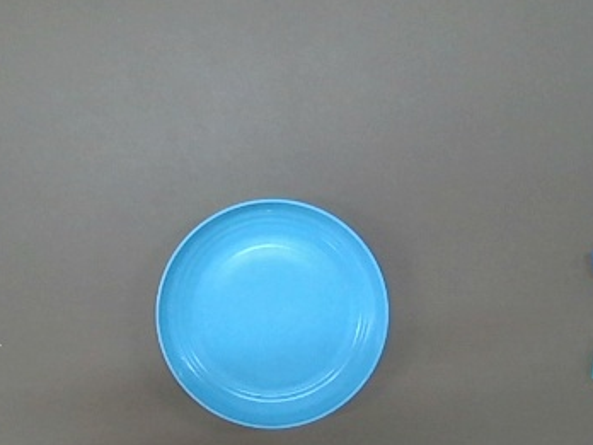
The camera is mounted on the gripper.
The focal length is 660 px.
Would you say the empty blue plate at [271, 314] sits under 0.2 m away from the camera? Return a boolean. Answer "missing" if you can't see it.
False

